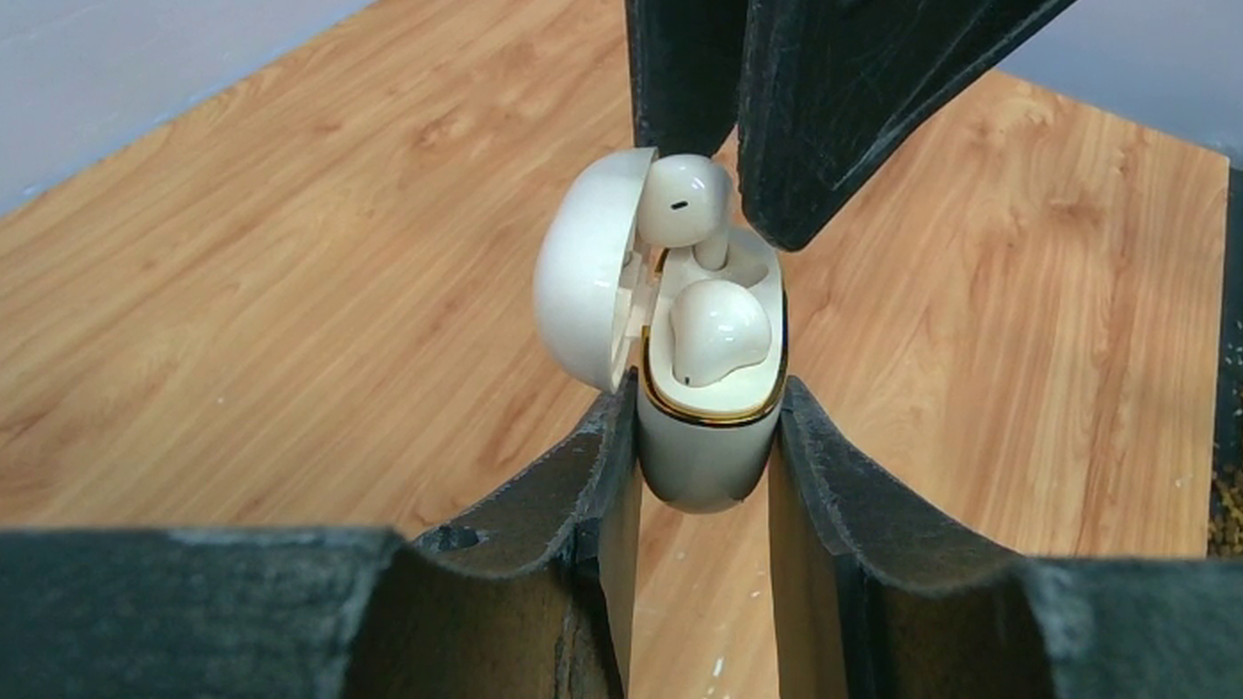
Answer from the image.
I need the actual distance from the earbud near (722, 328) to the white charging case near (607, 287), not the on-screen one. Round it.
approximately 2 centimetres
